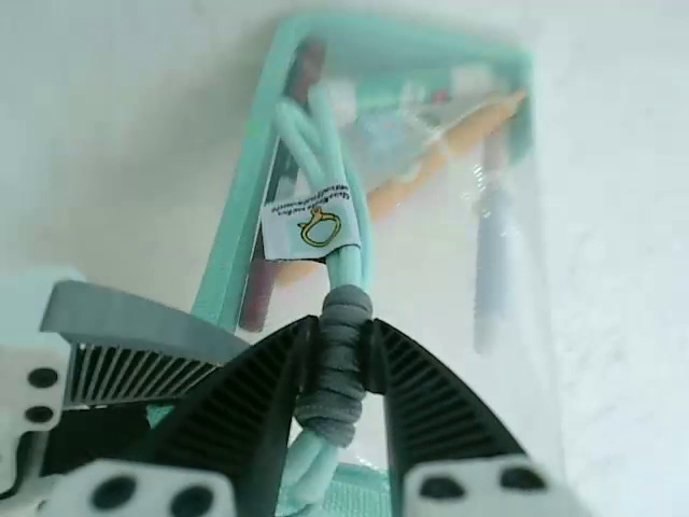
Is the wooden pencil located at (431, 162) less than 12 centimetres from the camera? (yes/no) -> no
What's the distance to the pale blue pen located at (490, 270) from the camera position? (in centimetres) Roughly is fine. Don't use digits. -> twenty-eight centimetres
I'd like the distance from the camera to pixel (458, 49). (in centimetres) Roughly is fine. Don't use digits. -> twenty-five centimetres
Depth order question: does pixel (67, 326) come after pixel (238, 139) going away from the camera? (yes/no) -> no
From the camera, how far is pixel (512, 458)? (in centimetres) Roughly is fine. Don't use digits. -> eight centimetres
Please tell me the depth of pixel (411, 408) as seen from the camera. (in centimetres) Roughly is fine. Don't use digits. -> ten centimetres
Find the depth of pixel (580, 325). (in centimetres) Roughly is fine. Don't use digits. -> twenty-nine centimetres
